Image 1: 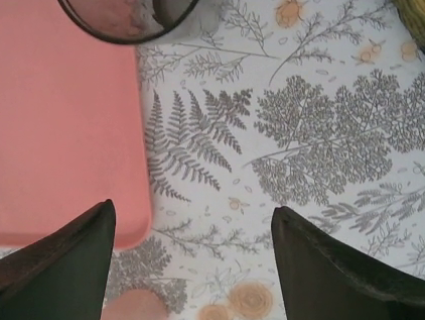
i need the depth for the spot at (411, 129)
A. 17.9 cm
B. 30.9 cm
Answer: B. 30.9 cm
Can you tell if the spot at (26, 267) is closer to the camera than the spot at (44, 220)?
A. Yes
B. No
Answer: A. Yes
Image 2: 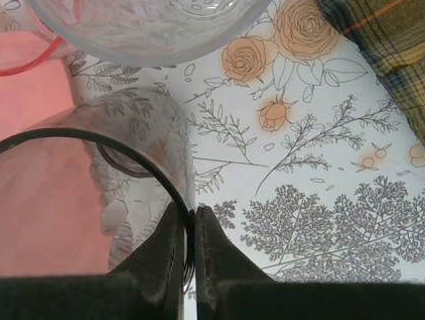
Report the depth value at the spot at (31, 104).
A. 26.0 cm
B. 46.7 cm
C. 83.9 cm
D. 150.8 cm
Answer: A. 26.0 cm
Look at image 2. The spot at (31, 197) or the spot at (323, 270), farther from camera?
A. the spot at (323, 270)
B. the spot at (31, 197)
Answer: A. the spot at (323, 270)
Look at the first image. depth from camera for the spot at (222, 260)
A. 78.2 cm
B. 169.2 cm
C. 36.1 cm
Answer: C. 36.1 cm
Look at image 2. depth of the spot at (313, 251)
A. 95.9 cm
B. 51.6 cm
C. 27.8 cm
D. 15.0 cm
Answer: C. 27.8 cm
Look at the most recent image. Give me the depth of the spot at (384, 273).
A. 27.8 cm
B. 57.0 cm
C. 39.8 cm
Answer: A. 27.8 cm
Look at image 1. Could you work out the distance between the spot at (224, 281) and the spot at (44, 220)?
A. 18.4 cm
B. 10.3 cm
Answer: A. 18.4 cm
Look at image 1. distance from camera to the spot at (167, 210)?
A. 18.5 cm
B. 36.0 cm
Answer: B. 36.0 cm
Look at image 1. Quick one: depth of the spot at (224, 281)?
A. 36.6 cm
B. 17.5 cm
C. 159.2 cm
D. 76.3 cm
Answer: A. 36.6 cm
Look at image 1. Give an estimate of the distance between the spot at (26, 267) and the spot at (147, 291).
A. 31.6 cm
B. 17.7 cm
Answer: A. 31.6 cm
